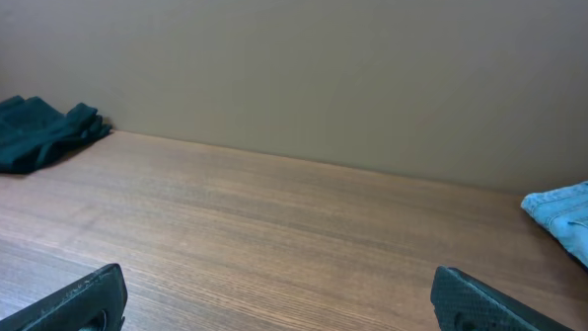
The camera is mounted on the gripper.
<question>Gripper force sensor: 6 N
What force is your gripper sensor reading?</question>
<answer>6 N</answer>
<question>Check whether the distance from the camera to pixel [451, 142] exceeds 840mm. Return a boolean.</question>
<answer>false</answer>
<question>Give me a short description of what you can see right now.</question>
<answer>I see a brown wood-grain surface in front of a plain, beige-grey wall. A dark green cloth lies at the left edge and a light blue cloth is partly visible at the right edge. The dark tips of my gripper show in the two lower corners, and the middle of the surface is empty.</answer>
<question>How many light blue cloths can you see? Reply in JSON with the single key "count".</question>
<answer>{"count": 1}</answer>
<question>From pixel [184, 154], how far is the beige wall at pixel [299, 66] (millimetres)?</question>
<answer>288mm</answer>
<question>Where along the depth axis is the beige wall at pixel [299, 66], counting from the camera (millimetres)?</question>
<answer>572mm</answer>
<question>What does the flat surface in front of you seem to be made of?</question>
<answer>Wood, or a wood-look material</answer>
